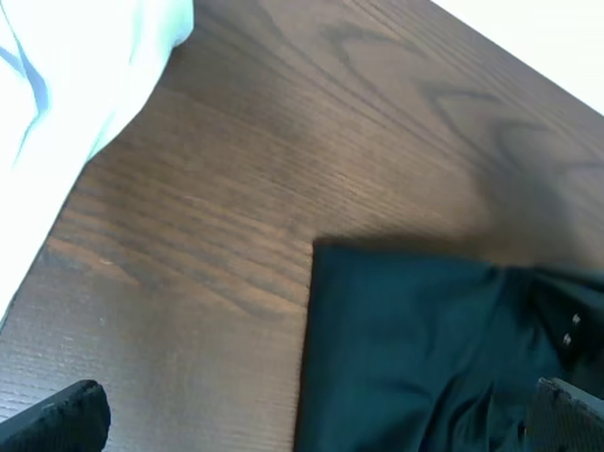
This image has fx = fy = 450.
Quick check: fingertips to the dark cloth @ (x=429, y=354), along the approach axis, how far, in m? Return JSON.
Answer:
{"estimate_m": 0.218}
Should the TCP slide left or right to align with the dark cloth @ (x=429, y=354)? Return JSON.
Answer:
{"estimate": "right"}
